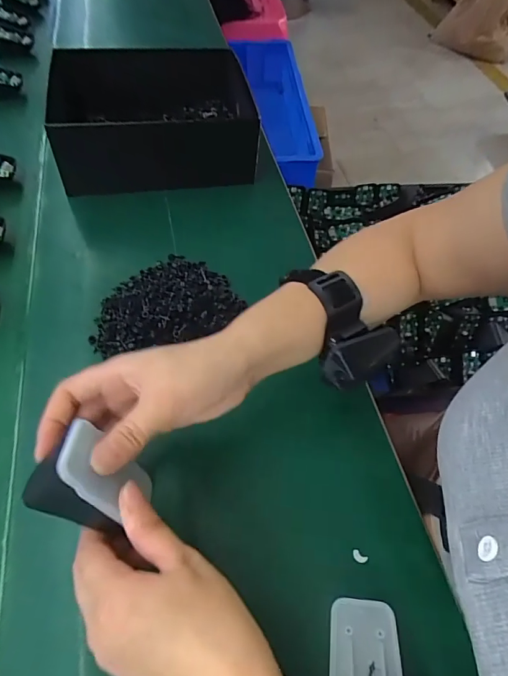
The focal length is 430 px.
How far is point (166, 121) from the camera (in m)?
0.491
